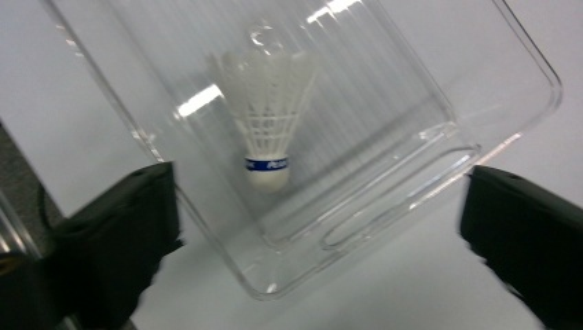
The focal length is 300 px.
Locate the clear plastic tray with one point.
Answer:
(384, 83)

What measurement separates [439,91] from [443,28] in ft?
0.139

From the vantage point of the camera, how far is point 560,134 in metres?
0.198

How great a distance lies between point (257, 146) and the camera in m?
0.174

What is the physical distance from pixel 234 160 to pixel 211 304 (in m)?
0.098

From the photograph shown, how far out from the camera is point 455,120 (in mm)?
198

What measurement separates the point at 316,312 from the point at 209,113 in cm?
15.2

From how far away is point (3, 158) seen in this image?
827 mm

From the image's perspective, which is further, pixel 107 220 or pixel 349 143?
pixel 349 143

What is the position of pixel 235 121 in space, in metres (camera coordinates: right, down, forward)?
(-0.036, -0.028, 0.190)

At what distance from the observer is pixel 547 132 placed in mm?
198

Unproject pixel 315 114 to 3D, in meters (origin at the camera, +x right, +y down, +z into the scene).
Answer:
(0.016, -0.033, 0.198)

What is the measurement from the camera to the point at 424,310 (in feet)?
0.656

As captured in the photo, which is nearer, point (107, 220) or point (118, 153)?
point (107, 220)

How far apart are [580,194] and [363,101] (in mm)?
159

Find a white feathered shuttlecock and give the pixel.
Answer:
[267,124]

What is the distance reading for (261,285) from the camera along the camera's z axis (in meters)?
0.200

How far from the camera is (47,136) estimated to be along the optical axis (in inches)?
7.88
